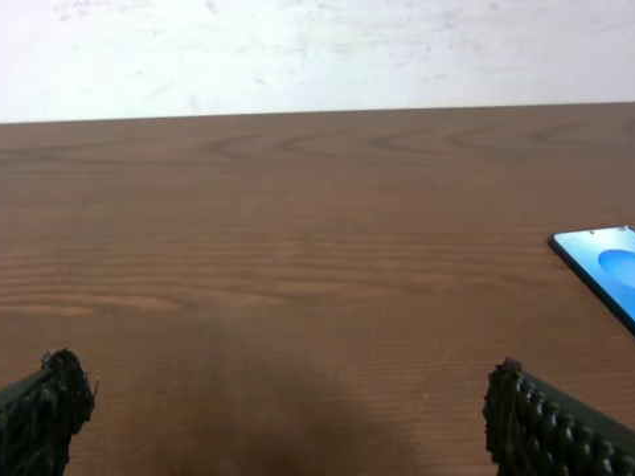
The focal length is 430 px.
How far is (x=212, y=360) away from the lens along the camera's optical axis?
26.1cm

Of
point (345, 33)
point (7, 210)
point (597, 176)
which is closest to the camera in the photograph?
point (7, 210)

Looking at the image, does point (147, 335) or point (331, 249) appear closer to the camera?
point (147, 335)

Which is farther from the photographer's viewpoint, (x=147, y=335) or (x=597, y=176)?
(x=597, y=176)

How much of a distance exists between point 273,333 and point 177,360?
6.2 cm

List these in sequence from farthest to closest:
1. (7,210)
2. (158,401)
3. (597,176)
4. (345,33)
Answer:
1. (345,33)
2. (597,176)
3. (7,210)
4. (158,401)

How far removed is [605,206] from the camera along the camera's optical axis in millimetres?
418

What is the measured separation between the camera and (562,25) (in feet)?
1.86

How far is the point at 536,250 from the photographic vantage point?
36.1 cm

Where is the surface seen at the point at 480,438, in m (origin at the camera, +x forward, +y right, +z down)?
(0.232, 0.086, 0.106)

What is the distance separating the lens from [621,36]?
1.932 ft

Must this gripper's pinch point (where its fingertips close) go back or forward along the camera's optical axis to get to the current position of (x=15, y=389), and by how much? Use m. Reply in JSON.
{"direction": "back", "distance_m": 0.019}

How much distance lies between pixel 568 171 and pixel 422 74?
22.0 centimetres

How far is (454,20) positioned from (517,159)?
0.20 meters

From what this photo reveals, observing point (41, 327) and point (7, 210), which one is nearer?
point (41, 327)

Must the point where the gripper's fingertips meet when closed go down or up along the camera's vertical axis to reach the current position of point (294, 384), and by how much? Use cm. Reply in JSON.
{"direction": "down", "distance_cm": 5.2}

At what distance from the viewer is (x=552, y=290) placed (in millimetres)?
325

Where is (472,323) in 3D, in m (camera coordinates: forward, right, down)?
(0.297, 0.104, 0.057)

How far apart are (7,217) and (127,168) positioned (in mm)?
124

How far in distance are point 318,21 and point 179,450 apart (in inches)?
18.96

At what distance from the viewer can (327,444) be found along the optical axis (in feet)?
0.73

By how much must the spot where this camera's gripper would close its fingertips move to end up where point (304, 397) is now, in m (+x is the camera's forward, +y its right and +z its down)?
(0.150, 0.000, 0.057)

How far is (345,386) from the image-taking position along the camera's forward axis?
253 millimetres

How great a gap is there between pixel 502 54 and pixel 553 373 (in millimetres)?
457

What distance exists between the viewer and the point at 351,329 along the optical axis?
0.29 metres

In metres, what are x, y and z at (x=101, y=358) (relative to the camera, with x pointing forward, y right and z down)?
(0.256, -0.134, 0.075)

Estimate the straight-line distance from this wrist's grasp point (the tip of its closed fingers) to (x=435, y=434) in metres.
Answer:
0.17
